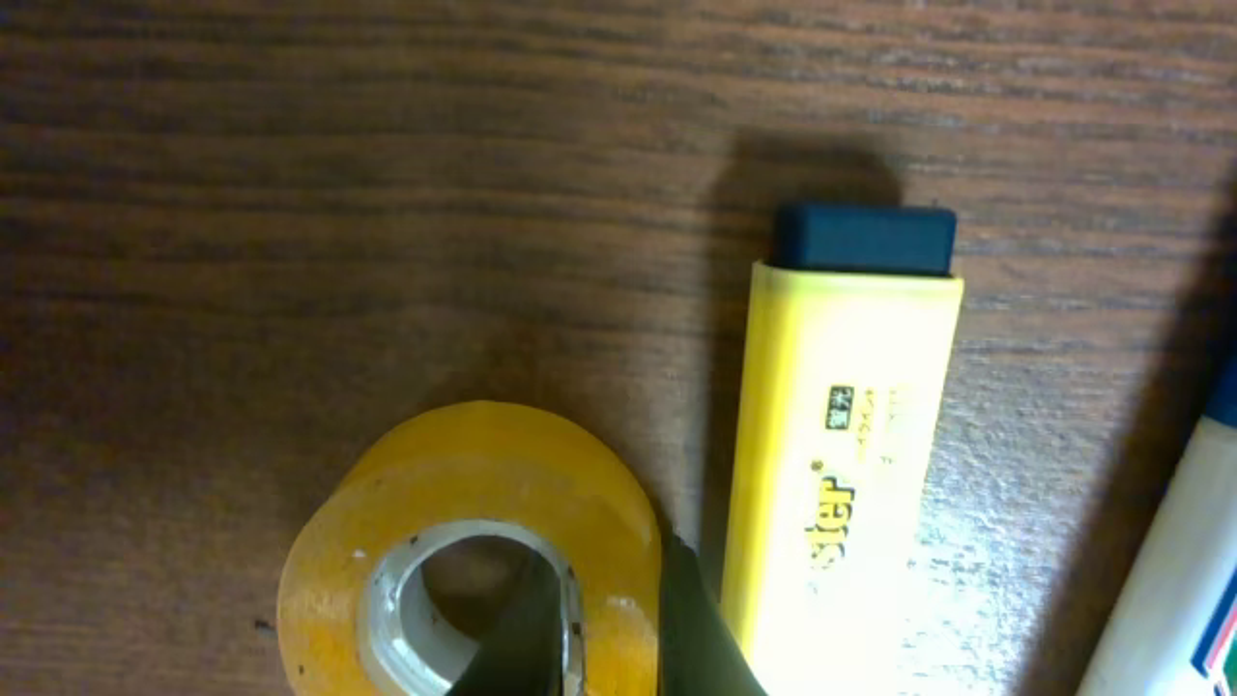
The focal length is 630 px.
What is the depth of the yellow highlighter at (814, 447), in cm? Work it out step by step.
Actual size: about 2.5 cm
Opposite edges: (736, 440), (926, 459)
Size in the image = sqrt((926 - 736)^2 + (459 - 440)^2) = 191 px
Distance from the camera = focal length * actual size / size in the image = 630 * 2.5 / 191 = 8.2 cm
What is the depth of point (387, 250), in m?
0.089
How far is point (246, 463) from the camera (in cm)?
9.8
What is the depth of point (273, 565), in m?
0.103
